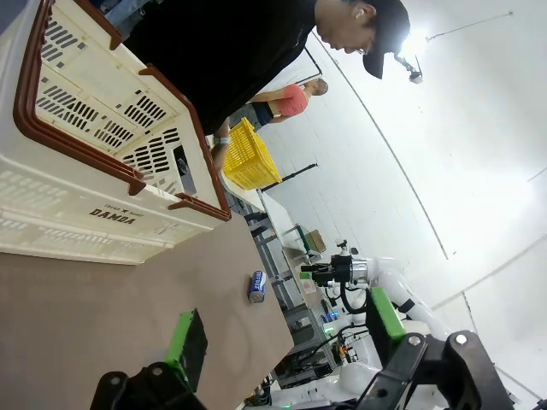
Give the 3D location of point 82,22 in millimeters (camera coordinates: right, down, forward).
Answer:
(-245, -249, 302)

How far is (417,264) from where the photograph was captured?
386.3 centimetres

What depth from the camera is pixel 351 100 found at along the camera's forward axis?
406.5 cm

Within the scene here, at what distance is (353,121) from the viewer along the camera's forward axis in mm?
4065

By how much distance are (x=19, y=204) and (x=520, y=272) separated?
503.4 cm

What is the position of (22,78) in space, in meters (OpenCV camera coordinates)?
(-0.182, -0.099, 0.162)

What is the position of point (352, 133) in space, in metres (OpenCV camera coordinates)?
(1.160, -1.075, 4.080)

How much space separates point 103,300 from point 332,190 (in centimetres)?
393.0

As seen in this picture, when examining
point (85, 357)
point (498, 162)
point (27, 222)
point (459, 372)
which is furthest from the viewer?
point (498, 162)

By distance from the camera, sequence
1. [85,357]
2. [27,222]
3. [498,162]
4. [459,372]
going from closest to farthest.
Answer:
[459,372] < [27,222] < [85,357] < [498,162]

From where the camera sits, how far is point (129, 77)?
1.420ft

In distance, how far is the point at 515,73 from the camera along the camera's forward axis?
125.63 inches

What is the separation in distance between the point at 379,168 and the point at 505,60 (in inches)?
107.48

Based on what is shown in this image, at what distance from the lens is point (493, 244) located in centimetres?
349.2

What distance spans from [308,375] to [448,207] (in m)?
2.784

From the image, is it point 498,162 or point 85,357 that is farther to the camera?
point 498,162

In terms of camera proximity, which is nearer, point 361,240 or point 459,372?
point 459,372

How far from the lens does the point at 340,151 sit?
4.138 m

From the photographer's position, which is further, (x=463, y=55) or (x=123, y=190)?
(x=463, y=55)

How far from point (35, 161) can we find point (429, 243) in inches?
170.81

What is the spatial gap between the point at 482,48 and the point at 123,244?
511.1 cm

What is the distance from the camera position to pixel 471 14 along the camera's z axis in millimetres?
3334

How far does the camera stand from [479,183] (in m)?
3.530
